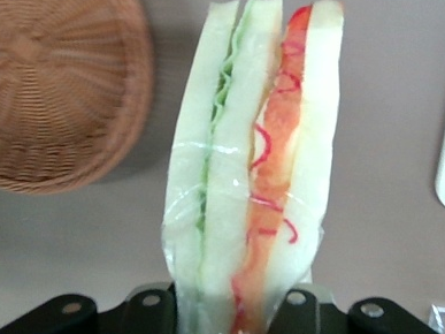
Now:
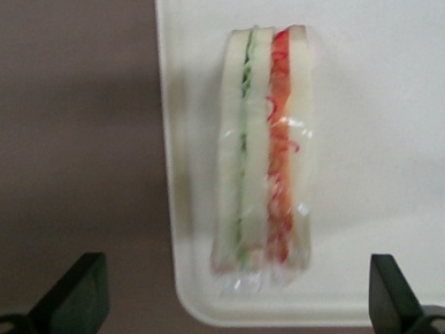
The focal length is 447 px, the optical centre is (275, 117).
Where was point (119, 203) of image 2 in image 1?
[405, 117]
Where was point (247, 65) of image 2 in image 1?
moved
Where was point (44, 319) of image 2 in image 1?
on the gripper
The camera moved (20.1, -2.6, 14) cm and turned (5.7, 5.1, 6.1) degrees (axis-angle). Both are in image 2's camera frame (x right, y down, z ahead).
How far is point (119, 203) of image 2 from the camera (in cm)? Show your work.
In image 1: (405, 117)
Lens distortion: small
Without the rotation = (405, 117) rotated by (-5.7, -5.1, -6.1) degrees = (365, 150)
Shift in x = 365 − 119 = 246 px
Pixels from centre = 365 − 275 = 90 px
Depth = (focal length × move right − pixels from centre × move ahead) ÷ shift = (447 × 20.1 − 90 × 14) ÷ 246 = (8984.7 − 1260) ÷ 246 = 7724.7 ÷ 246 = 31.4 cm
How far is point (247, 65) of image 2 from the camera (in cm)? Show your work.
In image 1: it moved, so can't triangulate
Estimated depth ≈ 26.0 cm
